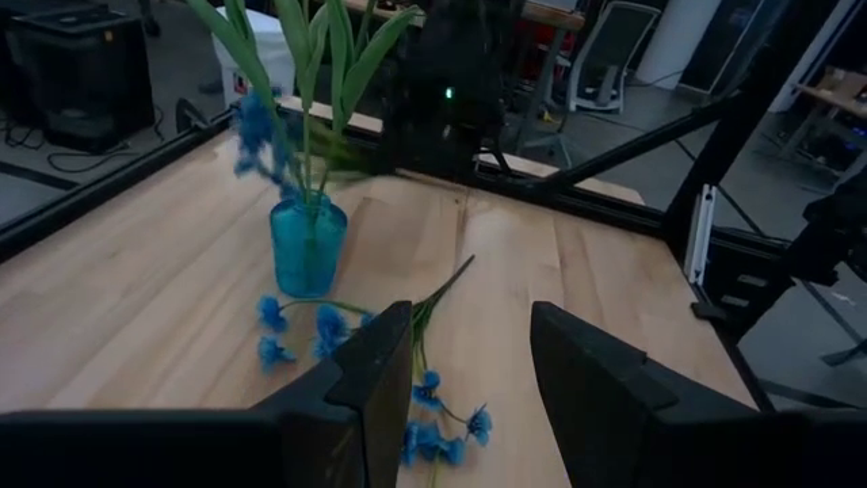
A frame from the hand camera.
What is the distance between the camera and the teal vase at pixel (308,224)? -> 39.3cm.
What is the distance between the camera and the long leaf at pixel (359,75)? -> 29.5cm.
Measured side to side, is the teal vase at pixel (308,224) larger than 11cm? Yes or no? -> No.
